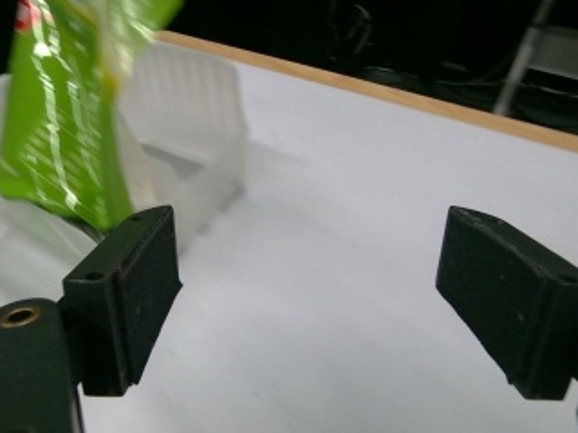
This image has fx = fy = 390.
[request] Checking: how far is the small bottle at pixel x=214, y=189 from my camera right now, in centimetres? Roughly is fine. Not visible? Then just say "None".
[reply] None
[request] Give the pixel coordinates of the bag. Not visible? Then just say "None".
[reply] x=67, y=109
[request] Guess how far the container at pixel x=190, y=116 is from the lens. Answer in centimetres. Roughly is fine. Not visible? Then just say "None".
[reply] 31
